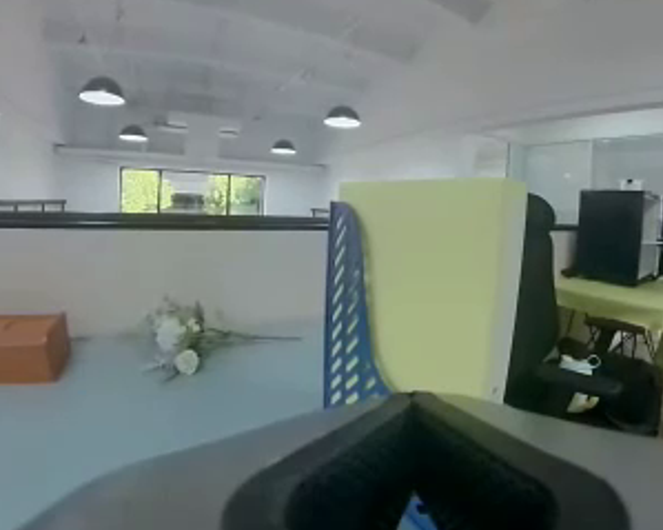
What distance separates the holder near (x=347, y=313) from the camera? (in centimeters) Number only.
39.0
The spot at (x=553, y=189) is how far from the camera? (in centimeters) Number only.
383.0
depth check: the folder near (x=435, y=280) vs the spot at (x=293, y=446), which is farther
folder near (x=435, y=280)
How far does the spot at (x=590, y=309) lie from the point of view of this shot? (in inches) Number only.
45.6
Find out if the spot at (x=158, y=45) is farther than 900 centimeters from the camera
No
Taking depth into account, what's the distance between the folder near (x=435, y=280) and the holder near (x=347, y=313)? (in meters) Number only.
0.142
